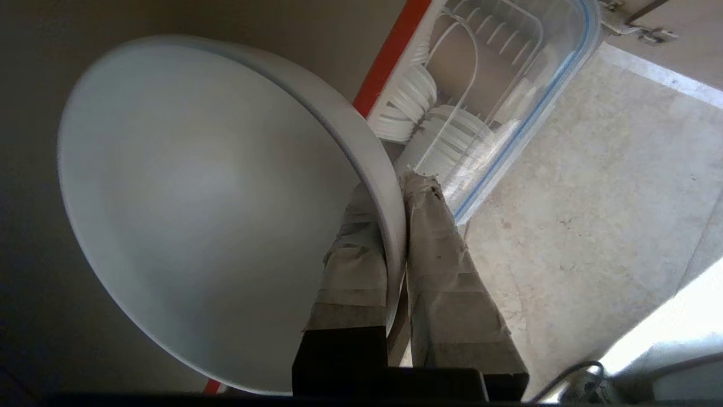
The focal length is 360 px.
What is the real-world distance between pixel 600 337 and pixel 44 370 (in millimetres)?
796

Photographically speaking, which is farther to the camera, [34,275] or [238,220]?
[34,275]

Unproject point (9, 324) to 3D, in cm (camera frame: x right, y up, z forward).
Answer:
(-34.5, -11.6, 35.0)

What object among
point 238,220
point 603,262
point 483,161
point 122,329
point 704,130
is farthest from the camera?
point 603,262

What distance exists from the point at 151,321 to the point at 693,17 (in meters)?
0.451

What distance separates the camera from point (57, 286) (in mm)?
310

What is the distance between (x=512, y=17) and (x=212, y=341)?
0.354 meters

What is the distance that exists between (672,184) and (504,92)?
0.409m

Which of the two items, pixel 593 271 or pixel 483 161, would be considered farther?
pixel 593 271

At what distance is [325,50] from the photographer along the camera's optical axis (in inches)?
6.88

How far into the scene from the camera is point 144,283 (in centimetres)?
14.9

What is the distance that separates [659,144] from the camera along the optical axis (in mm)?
538

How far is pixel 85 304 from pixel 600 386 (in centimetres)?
80.0

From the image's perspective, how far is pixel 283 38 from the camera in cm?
18.1

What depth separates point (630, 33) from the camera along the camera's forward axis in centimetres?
39.3

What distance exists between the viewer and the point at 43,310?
32.7 cm

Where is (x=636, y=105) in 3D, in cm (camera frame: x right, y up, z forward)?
(41.1, 15.1, 53.7)

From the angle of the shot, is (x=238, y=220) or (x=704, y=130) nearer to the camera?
(x=238, y=220)

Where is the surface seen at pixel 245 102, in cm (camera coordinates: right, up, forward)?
(-4.1, 3.7, 12.7)

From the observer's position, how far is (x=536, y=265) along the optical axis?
65.2 centimetres

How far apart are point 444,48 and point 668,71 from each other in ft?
1.237

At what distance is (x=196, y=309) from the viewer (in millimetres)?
152

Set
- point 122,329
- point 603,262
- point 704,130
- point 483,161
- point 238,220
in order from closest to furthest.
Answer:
point 238,220, point 122,329, point 483,161, point 704,130, point 603,262
